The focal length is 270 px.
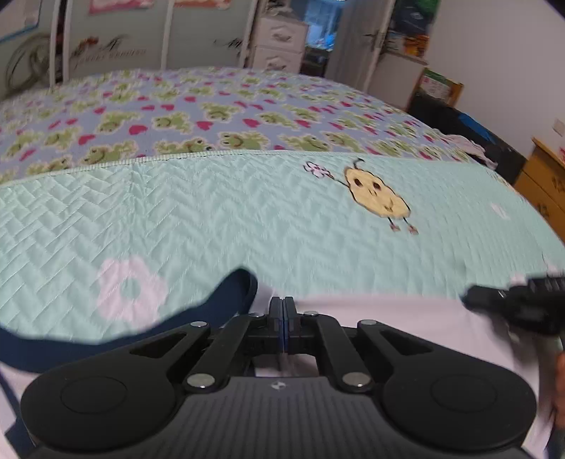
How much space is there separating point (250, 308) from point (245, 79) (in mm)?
725

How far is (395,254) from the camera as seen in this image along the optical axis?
0.22 m

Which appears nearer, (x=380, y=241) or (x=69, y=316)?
(x=69, y=316)

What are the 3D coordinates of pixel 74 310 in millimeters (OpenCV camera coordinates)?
(-125, 47, 118)

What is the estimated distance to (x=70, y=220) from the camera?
6.56 inches

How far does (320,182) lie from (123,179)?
20.4 centimetres

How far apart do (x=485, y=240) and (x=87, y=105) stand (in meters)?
0.73

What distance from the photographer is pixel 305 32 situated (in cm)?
158.0

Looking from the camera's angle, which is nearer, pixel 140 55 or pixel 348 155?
pixel 348 155

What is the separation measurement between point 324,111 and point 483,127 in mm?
1538

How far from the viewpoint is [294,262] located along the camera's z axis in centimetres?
18.9

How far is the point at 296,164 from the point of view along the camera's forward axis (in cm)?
30.3

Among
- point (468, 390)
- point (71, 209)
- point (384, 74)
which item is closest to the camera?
point (468, 390)

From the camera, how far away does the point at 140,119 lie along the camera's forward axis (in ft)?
1.15

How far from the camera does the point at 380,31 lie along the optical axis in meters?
1.66

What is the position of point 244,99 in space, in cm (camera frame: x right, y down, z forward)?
(-7.9, -27.4, 50.7)

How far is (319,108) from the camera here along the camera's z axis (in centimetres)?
56.8

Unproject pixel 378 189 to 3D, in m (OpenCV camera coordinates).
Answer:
(0.115, -0.049, 0.304)

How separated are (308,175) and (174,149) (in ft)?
0.55

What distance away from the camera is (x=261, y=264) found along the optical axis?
18.1cm

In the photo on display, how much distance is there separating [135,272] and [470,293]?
269 millimetres

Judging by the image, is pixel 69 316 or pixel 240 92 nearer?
pixel 69 316

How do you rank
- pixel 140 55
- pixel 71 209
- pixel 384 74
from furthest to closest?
1. pixel 384 74
2. pixel 140 55
3. pixel 71 209
